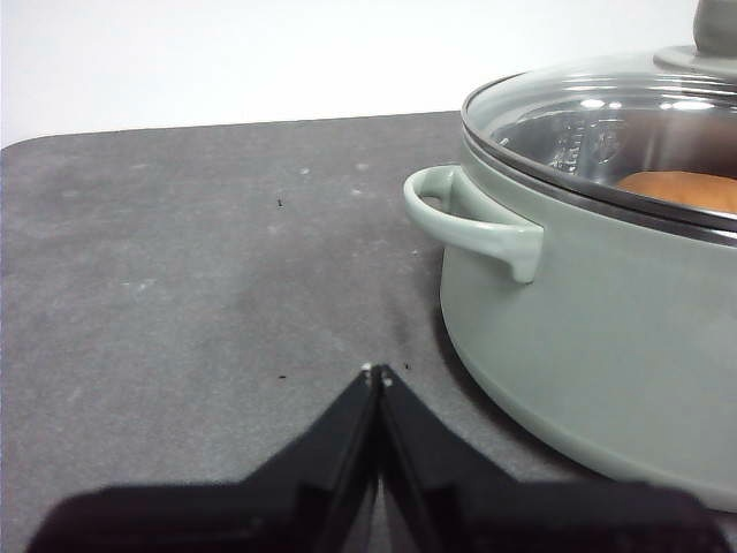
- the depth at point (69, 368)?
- approx. 314 millimeters
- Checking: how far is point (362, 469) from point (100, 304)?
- approx. 330 millimeters
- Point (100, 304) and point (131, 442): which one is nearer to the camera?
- point (131, 442)
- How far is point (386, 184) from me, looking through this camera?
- approx. 539 millimeters
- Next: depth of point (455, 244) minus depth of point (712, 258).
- approx. 43 millimeters
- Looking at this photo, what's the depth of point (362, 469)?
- approx. 99 millimeters
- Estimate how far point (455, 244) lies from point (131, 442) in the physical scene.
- approx. 194 millimeters
